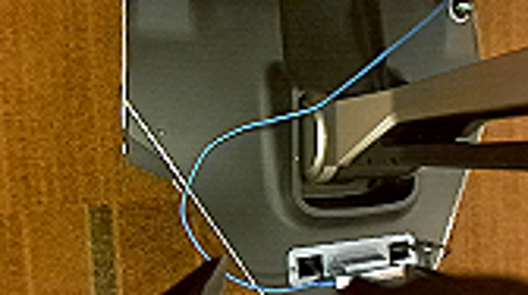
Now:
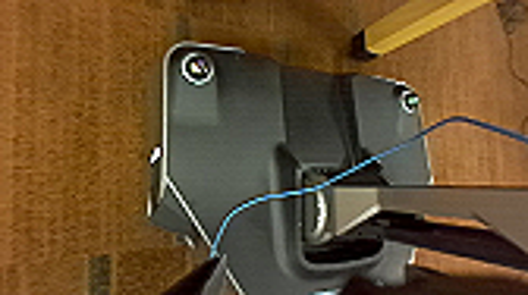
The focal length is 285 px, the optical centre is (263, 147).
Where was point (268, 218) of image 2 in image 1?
[256, 151]
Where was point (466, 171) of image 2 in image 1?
out of view
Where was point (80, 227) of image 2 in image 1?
[77, 175]
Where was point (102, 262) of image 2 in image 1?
[102, 211]
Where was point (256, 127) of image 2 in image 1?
[242, 40]
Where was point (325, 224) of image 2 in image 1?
[325, 153]
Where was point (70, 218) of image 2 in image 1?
[66, 165]
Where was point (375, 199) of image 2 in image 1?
[392, 109]
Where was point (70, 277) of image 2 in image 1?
[71, 226]
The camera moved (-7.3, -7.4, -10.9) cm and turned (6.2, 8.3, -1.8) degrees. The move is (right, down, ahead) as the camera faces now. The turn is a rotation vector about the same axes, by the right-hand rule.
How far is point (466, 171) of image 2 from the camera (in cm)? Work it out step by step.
Match in image 1: out of view, so can't triangulate
Depth ≈ 129.7 cm
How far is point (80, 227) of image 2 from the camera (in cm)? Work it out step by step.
Match in image 1: (77, 175)
Lens distortion: small
Corrected for the turn = (77, 175) rotated by (-6.2, -8.3, 1.8) degrees = (6, 204)
Parallax in x = 6 - 80 = -74 px
Pixels from centre = 6 - 263 = -257 px
Depth = (focal length * move right - pixels from centre * move ahead) / parallax = (285 * (-7.3) - (-257) * (-10.9)) / (-74) = (-2080.5 - 2801.3) / (-74) = -4881.8 / (-74) = 66.0 cm
